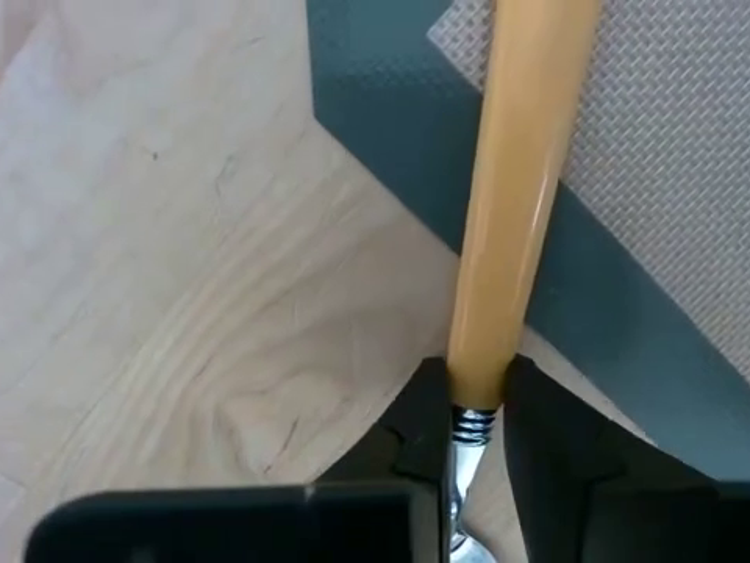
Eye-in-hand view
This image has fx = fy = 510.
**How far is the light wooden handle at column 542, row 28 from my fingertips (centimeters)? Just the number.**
6.8

